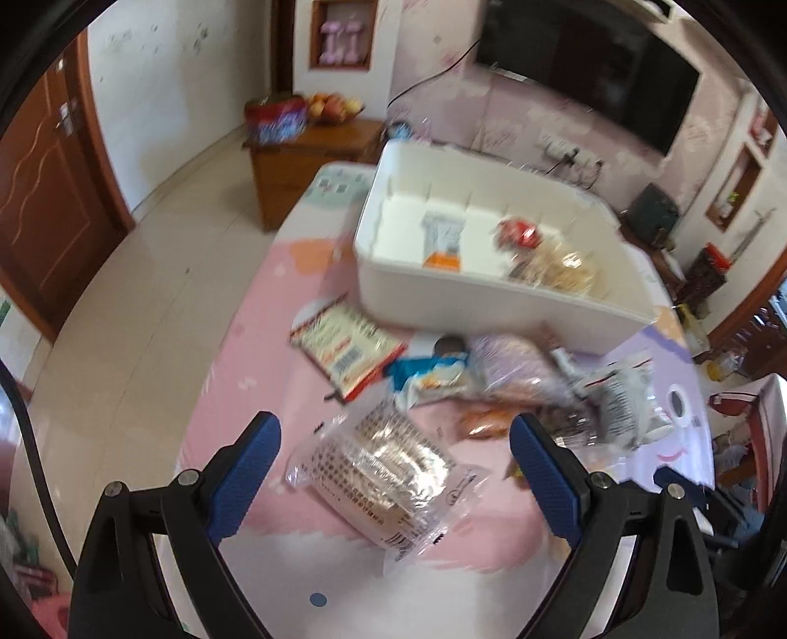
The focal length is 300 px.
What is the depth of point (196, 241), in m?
1.239
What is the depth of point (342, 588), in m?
0.158
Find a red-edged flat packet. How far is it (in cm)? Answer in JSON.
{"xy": [345, 344], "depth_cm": 25.1}
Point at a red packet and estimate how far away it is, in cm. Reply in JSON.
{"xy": [517, 234], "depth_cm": 35.1}
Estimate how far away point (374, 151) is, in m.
1.063
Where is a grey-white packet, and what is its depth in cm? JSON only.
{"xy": [625, 398], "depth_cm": 20.2}
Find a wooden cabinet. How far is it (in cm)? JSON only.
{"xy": [305, 158], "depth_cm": 94.4}
